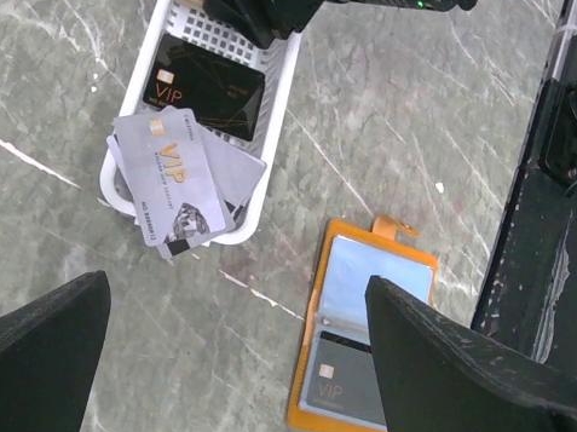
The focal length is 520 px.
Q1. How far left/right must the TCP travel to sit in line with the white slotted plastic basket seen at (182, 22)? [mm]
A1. 53 mm left

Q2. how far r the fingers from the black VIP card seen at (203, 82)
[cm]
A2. About 26.6 cm

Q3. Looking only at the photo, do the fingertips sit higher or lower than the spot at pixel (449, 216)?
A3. Lower

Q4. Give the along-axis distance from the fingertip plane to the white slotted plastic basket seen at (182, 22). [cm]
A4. About 28.2 cm

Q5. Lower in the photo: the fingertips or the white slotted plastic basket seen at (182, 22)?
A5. The fingertips

